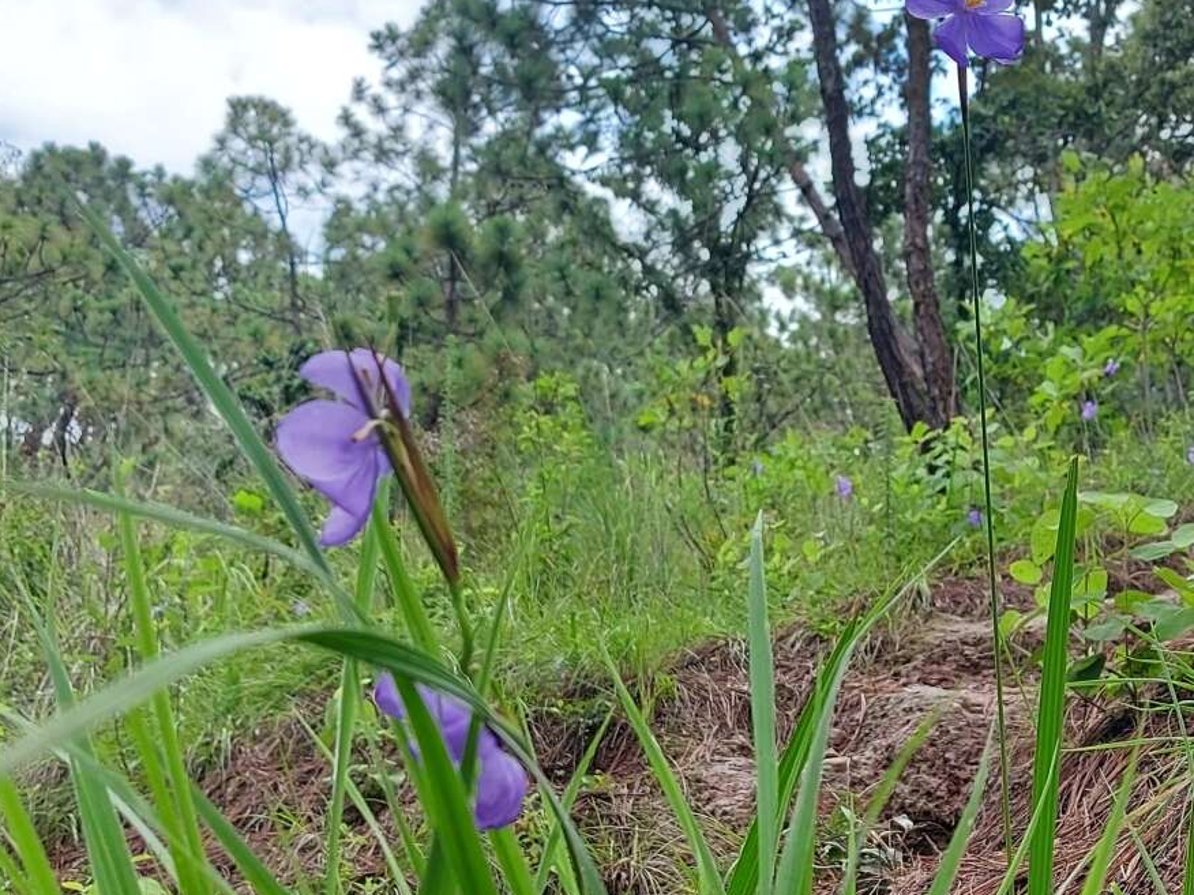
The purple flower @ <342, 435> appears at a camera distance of 0.44 m.
